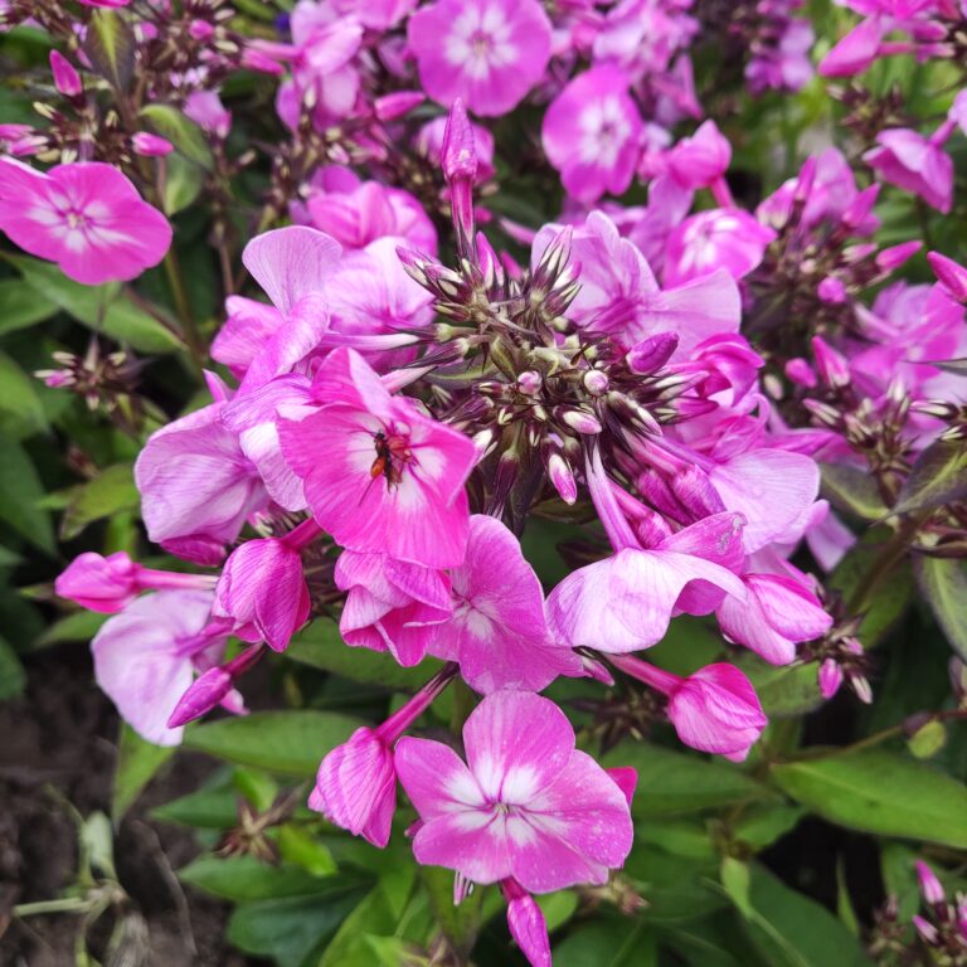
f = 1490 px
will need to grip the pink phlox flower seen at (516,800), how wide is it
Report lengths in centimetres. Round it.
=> I'd put it at 3 cm.
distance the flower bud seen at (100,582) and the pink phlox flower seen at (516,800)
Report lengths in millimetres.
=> It's about 61 mm.
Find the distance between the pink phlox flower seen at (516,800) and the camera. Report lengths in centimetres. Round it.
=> The pink phlox flower seen at (516,800) sits about 16 cm away.
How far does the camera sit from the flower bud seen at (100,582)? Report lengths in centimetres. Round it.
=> It's roughly 19 cm from the lens.
